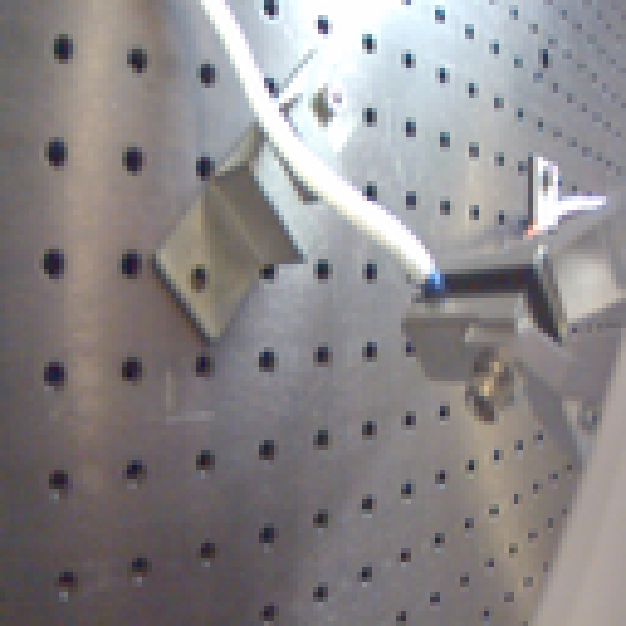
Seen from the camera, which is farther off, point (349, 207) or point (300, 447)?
point (300, 447)
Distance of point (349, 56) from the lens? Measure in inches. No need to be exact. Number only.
8
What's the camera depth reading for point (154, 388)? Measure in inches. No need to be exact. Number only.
6
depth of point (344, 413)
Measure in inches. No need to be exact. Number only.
8
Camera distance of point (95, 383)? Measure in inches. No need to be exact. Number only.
6
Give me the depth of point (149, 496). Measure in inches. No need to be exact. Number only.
6
